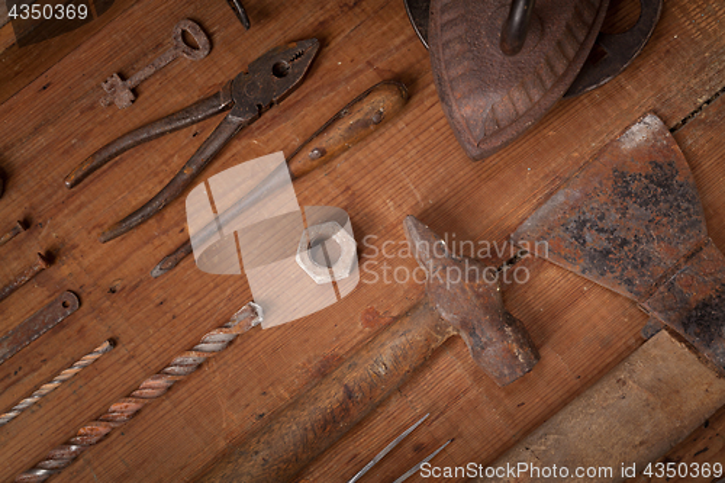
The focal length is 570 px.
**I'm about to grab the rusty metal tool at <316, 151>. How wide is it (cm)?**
1.9 cm

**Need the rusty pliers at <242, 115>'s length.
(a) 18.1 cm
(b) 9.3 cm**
(a)

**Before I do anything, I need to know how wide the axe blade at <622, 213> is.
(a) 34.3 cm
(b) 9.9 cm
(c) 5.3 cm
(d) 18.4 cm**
(b)

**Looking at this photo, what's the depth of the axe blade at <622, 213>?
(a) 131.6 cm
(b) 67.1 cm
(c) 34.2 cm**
(c)

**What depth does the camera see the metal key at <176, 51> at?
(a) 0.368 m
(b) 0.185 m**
(a)

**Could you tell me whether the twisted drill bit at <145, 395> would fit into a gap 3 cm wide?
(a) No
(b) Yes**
(b)

